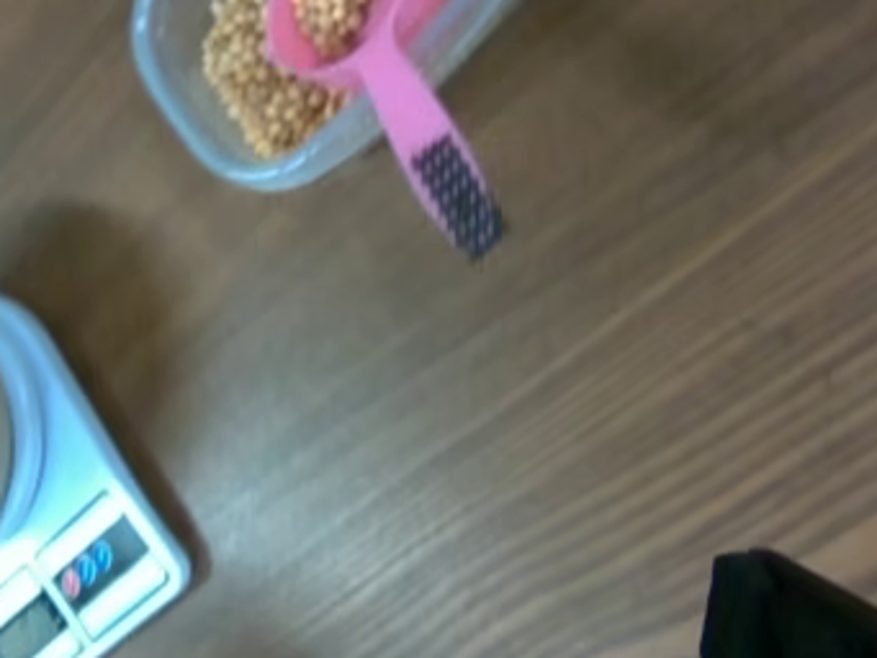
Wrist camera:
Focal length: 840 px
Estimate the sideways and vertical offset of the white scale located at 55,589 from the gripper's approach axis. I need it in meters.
To line the gripper up with the white scale located at 55,589 in its own frame, it should move 0.144 m to the left and 0.255 m down.
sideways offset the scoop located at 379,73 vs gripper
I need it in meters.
Measured sideways from the fingers, the position of the scoop located at 379,73 is 0.016 m to the right.
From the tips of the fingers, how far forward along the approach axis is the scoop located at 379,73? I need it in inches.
The along-axis distance from the fingertips to the scoop located at 379,73 works out to 8.5 in.
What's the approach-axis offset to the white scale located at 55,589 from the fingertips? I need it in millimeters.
To be level with the white scale located at 55,589, the gripper must still advance 254 mm.
